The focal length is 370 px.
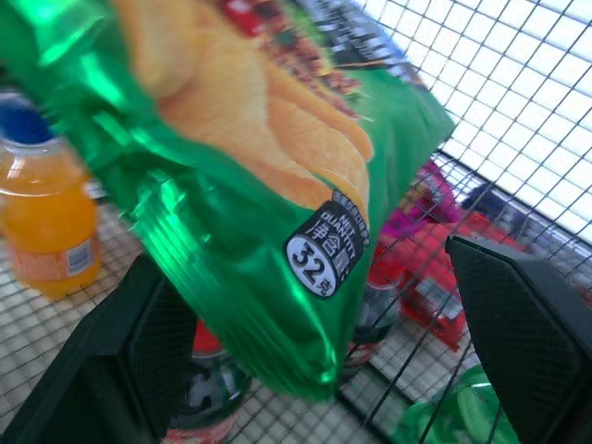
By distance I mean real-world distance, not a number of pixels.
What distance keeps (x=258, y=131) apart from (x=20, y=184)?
20.5 cm

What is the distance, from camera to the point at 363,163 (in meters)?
0.096

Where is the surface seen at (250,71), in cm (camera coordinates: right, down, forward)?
(-1.0, -3.5, 8.5)

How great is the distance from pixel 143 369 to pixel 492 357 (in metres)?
0.072

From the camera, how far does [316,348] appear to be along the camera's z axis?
2.57 inches

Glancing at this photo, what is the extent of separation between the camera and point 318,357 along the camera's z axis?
6.6 cm

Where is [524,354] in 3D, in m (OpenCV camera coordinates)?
(0.044, 0.026, 0.069)

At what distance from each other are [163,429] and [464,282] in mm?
77

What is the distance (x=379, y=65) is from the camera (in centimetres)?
13.7

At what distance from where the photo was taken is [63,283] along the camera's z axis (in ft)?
0.884

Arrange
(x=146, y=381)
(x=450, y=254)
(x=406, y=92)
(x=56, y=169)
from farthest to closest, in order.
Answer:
(x=56, y=169) > (x=406, y=92) > (x=450, y=254) > (x=146, y=381)

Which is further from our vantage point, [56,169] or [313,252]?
[56,169]

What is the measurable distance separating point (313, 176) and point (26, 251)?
246mm

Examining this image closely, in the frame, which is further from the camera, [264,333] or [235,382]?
[235,382]

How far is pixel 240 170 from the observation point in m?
0.067

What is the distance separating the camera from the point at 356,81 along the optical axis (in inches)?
4.64

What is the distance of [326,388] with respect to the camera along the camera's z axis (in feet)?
0.219

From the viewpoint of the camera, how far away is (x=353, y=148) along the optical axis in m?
0.094

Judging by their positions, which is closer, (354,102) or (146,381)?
(146,381)

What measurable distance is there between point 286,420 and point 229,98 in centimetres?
25.6

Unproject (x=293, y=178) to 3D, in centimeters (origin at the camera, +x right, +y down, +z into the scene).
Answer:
(0.0, -0.9, 7.5)

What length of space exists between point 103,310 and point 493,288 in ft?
0.261

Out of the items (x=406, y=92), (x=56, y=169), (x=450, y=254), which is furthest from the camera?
(x=56, y=169)
